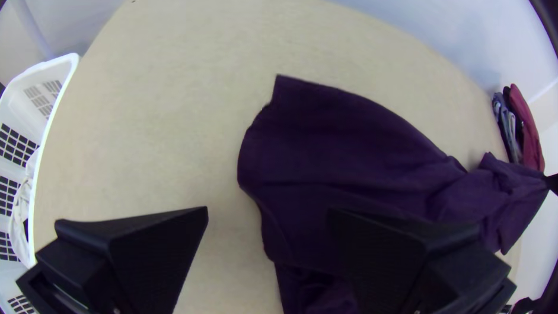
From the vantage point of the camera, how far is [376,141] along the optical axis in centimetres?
16.5

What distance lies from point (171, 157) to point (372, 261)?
0.15m

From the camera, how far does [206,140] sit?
156mm

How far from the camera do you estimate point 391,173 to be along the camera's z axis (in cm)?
16.1

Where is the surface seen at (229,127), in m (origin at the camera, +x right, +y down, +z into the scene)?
(-0.040, -0.024, 0.162)

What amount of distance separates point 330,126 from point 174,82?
0.481 ft

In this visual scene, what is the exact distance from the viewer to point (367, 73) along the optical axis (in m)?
0.21

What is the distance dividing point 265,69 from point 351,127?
0.321ft

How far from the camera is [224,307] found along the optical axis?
12.0 centimetres

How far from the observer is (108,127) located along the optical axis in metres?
0.14

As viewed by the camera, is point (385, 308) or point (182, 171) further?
point (182, 171)

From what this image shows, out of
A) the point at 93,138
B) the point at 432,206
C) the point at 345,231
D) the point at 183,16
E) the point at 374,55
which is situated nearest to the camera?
the point at 345,231

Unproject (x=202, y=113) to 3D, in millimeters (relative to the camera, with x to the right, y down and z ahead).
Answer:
(-64, -37, 162)

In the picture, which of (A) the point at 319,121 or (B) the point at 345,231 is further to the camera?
(A) the point at 319,121

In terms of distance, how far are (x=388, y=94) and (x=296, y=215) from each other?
18.2 centimetres

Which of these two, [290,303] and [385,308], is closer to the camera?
[385,308]

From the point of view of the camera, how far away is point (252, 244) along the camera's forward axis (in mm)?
139

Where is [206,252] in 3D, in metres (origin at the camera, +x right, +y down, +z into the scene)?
(-0.052, 0.070, 0.131)

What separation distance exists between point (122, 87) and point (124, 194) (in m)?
0.11

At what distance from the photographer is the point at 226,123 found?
0.16m

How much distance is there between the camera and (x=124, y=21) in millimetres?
181

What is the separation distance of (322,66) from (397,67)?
0.13m

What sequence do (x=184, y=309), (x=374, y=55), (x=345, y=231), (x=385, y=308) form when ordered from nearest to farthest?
(x=385, y=308) → (x=345, y=231) → (x=184, y=309) → (x=374, y=55)
